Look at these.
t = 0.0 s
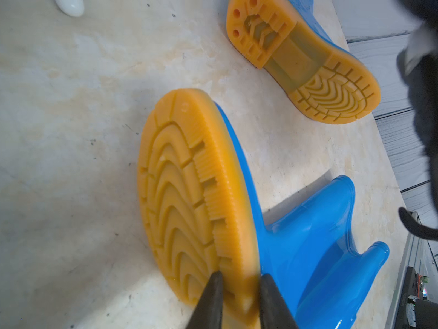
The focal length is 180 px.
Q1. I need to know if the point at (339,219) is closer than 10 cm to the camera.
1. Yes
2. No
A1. 2

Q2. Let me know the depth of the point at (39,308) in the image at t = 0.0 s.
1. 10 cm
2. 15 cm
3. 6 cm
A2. 1

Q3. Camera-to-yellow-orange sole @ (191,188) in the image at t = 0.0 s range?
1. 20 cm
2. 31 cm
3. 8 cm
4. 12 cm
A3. 3

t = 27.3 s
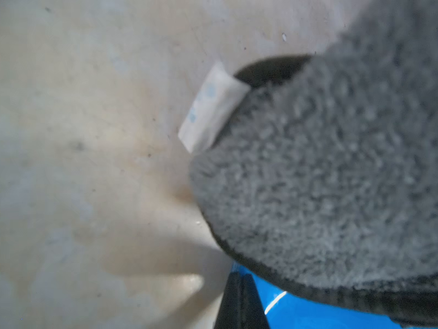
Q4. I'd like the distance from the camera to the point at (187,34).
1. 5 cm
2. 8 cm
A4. 2

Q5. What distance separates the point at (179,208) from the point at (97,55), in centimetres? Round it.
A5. 6 cm.

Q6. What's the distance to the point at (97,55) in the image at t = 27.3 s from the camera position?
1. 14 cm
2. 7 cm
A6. 2

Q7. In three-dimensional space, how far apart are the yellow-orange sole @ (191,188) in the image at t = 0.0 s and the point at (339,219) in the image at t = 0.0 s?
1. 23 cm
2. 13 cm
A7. 1

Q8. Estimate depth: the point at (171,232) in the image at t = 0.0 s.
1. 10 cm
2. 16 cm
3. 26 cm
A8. 1

